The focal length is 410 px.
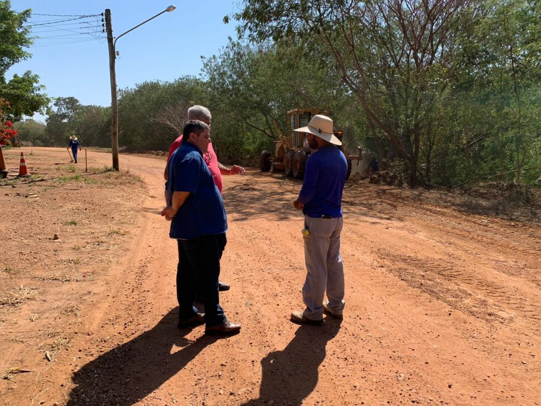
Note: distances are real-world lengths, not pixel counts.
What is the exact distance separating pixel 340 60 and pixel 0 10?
24.5 meters

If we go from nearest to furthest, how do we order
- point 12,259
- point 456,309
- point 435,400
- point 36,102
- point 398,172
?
1. point 435,400
2. point 456,309
3. point 12,259
4. point 398,172
5. point 36,102

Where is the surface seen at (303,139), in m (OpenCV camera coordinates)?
(1.36, -2.64, 16.96)

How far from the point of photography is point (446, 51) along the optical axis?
15.0m

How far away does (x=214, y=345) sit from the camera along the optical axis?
344cm

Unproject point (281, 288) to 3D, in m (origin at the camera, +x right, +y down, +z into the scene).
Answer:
(0.13, 0.97, 4.64)

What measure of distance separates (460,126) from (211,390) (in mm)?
13520

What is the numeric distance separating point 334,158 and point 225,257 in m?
2.79

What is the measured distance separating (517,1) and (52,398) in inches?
523

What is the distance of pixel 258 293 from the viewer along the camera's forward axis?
14.8ft

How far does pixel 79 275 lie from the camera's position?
4960 mm

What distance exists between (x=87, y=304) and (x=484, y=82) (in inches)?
478

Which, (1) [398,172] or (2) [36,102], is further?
(2) [36,102]

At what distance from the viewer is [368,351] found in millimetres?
3357

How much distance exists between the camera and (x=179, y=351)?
334 centimetres

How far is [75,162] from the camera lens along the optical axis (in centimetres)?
2010

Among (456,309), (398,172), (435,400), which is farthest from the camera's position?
(398,172)

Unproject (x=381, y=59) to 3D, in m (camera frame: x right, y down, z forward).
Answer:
(4.14, -5.38, 15.32)

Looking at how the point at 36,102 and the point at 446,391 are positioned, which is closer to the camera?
the point at 446,391

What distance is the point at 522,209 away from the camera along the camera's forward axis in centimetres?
988

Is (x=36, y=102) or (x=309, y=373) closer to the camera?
(x=309, y=373)

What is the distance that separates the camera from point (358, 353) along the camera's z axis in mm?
3340

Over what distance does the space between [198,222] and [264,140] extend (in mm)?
25101
